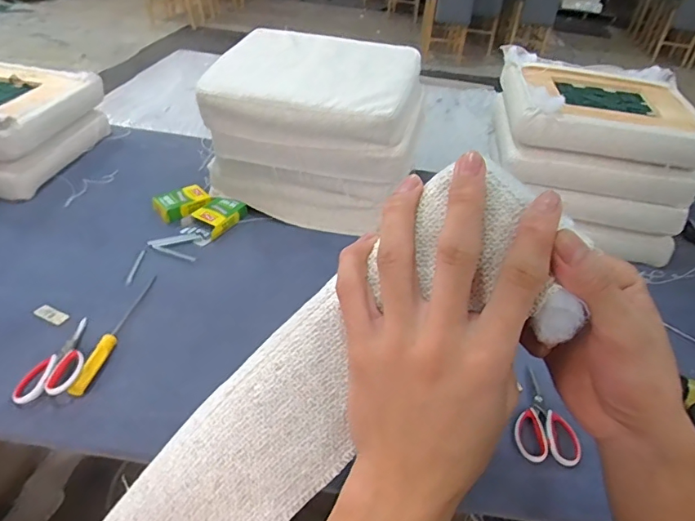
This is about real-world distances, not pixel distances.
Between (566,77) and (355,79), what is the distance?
0.603m

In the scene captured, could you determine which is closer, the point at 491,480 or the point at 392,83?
the point at 491,480

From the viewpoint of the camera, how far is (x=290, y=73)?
1.102 meters

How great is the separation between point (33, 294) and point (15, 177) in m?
0.425

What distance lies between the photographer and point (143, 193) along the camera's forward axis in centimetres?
130.1

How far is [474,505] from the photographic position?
713 millimetres

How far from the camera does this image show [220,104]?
106.0 centimetres

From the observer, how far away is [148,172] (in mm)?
1382

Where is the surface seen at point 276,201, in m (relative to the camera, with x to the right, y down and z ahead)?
(-0.178, -0.150, 1.227)

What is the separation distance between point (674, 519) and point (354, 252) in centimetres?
25.8

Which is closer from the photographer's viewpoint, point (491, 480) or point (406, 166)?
point (491, 480)

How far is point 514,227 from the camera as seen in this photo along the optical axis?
24.3cm

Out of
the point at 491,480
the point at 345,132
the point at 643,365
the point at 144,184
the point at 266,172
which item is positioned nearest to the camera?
the point at 643,365

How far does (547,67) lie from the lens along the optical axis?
1.276 m

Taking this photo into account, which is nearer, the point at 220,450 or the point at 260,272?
the point at 220,450

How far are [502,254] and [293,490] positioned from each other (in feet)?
0.613

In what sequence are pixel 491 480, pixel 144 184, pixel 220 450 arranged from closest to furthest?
pixel 220 450 → pixel 491 480 → pixel 144 184

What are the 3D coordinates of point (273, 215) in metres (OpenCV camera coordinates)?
(-0.189, -0.114, 1.244)

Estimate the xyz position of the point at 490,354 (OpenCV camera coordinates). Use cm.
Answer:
(6.8, 4.5, 22.4)

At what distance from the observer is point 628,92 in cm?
120.8

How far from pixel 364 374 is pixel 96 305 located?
2.863ft

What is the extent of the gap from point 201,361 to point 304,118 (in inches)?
21.09

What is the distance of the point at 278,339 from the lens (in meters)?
0.288
